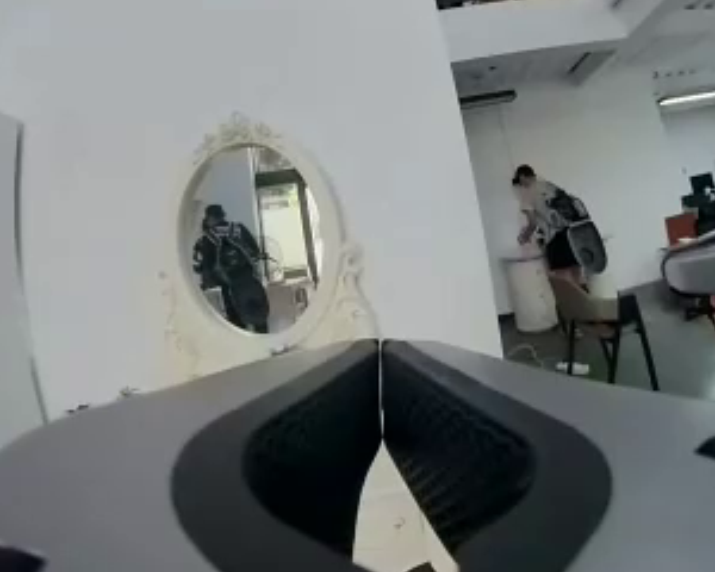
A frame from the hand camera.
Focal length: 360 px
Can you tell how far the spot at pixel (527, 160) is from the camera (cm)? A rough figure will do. 338 cm
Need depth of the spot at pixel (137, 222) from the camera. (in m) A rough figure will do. 1.13 m
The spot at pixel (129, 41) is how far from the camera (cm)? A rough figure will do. 104 cm
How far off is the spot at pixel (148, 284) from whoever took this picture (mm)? 1176 mm
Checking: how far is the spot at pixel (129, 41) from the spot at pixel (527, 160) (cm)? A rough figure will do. 361 cm
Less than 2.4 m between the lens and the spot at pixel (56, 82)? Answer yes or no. yes
